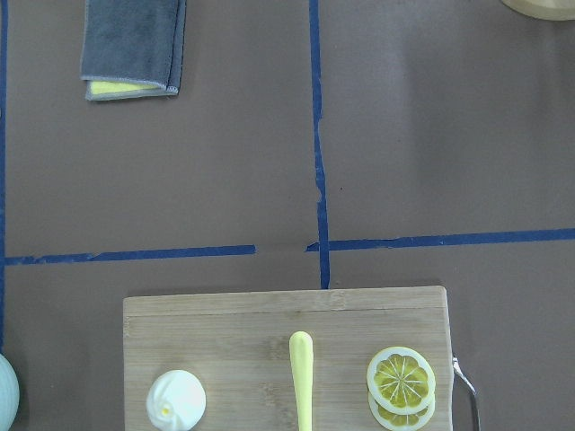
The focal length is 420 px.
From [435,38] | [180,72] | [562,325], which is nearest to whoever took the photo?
[562,325]

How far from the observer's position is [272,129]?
443 mm

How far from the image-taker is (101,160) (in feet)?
1.591

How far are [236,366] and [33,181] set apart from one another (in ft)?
1.095

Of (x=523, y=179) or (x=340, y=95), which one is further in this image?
(x=340, y=95)

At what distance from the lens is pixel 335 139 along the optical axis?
42.7 centimetres

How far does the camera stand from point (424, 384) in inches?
14.46

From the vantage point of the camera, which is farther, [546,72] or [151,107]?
[151,107]

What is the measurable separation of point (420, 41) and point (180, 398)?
0.419m

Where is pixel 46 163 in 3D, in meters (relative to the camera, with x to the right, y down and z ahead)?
(-0.293, -0.061, 0.502)

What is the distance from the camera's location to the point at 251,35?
1.499ft

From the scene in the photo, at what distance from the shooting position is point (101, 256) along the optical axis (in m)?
0.476

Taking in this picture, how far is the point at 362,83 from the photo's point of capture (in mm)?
426

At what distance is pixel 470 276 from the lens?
39.0cm

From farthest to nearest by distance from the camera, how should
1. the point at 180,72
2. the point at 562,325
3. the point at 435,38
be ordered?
the point at 180,72 → the point at 435,38 → the point at 562,325

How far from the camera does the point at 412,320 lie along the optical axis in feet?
1.255

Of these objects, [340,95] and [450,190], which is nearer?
[450,190]

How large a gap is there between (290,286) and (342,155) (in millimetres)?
144

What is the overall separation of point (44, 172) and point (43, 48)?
15.7cm

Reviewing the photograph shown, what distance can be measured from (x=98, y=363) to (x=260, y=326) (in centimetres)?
20.1

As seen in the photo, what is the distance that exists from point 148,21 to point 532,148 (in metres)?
0.424

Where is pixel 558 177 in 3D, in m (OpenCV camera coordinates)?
(0.247, -0.034, 0.380)

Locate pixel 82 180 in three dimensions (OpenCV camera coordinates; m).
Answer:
(-0.243, -0.040, 0.489)
